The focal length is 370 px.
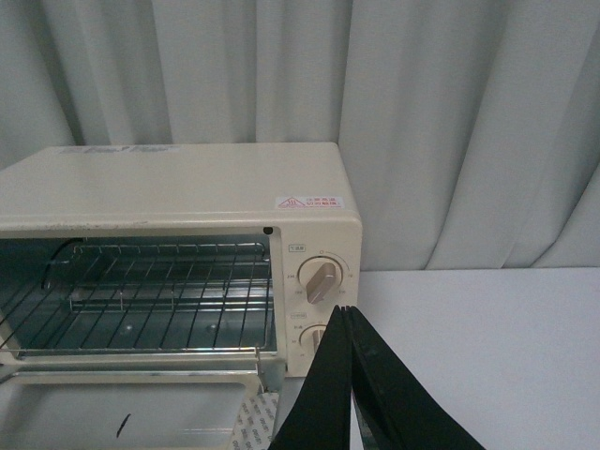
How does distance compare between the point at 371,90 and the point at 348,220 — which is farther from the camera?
the point at 371,90

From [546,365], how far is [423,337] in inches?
5.15

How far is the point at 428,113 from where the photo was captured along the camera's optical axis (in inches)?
16.79

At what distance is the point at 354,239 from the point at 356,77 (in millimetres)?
200

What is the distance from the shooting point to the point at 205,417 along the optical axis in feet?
1.136

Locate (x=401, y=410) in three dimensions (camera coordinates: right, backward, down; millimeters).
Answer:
(17, -63, 31)

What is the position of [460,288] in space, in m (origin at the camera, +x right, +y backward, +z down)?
(0.219, -0.508, 0.080)

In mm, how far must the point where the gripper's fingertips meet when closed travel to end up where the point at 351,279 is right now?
210

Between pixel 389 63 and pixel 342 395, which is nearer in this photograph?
pixel 342 395

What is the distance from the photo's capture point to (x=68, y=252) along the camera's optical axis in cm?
42.1

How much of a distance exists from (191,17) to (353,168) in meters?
0.236

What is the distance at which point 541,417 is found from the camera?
35.5 cm

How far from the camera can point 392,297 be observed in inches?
19.33

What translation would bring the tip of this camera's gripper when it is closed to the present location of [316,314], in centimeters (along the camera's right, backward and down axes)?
(0.6, -22.3, 5.1)

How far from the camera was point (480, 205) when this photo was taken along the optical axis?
46.8 centimetres

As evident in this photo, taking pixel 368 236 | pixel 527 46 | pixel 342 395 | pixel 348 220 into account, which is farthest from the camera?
pixel 368 236

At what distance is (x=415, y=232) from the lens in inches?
20.16

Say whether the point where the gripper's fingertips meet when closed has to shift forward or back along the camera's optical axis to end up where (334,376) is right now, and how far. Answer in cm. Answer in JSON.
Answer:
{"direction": "back", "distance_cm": 3.0}

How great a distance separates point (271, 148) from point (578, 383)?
410mm

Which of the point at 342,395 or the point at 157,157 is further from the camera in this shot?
the point at 157,157

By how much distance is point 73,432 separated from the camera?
0.335 meters

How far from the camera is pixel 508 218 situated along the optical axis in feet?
1.567

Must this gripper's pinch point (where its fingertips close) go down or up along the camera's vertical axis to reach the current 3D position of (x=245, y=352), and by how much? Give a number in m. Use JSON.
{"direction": "down", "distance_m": 0.092}

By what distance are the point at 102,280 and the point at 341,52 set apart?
38.0cm

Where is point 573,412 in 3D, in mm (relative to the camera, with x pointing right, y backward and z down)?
(265, -359, 177)

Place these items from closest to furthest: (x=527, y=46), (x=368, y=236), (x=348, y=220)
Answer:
1. (x=348, y=220)
2. (x=527, y=46)
3. (x=368, y=236)
